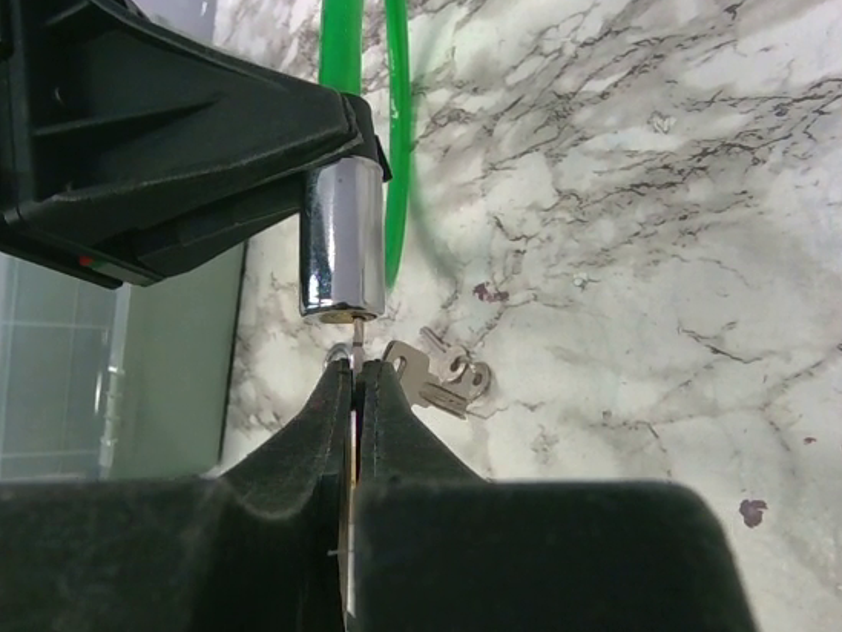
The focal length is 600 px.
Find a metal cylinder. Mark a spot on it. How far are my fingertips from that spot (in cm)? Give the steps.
Where the fingertips would meet: pixel (367, 376), depth: about 14.9 cm
Metal cylinder: pixel (344, 281), depth: about 14.4 cm
Forward = object depth - fingertip depth = 14.4 - 14.9 = -0.5 cm
Right of the fingertips: about -0.5 cm
Down from the fingertips: about -2.3 cm
Total distance = sqrt(forward^2 + right^2 + down^2) = sqrt((-0.5)^2 + (-0.5)^2 + (-2.3)^2) = 2.4 cm
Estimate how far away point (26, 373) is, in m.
0.49
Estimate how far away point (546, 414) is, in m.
0.27
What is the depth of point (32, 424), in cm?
49.4
